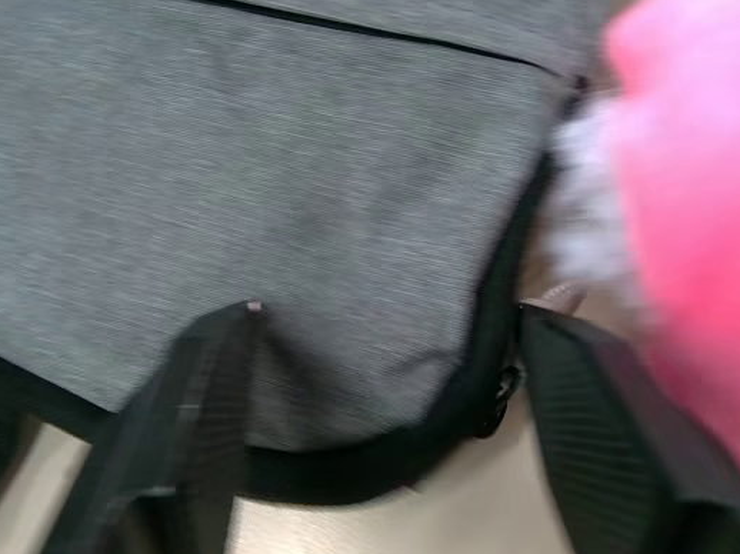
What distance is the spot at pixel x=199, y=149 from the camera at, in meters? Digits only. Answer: 0.106
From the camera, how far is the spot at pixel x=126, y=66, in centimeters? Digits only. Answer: 11.3
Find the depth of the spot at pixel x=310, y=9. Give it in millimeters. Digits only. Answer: 110
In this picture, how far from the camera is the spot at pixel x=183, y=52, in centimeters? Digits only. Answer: 11.2
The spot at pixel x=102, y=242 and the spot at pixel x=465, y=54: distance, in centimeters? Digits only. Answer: 7.7
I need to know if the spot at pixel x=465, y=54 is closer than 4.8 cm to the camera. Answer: no
